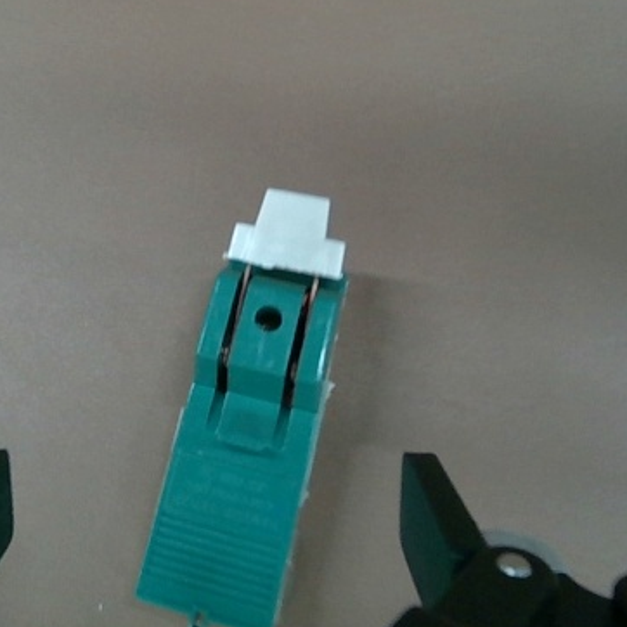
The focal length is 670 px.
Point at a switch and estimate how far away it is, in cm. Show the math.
Pixel: (252, 492)
Edge pixels: (186, 400), (319, 432)
Size in the image = √((319 − 186)² + (432 − 400)²) = 137 px
True size ≈ 4.4 cm
Distance from the camera = focal length × true size ÷ size in the image = 670 × 4.4 ÷ 137 = 21.5 cm
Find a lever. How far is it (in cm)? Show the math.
Pixel: (286, 236)
Edge pixels: (282, 269), (295, 193)
Size in the image = √((295 − 282)² + (269 − 193)²) = 77 px
True size ≈ 2.6 cm
Distance from the camera = focal length × true size ÷ size in the image = 670 × 2.6 ÷ 77 = 22.6 cm
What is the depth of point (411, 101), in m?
0.293
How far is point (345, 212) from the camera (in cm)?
27.5
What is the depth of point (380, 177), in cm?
28.0
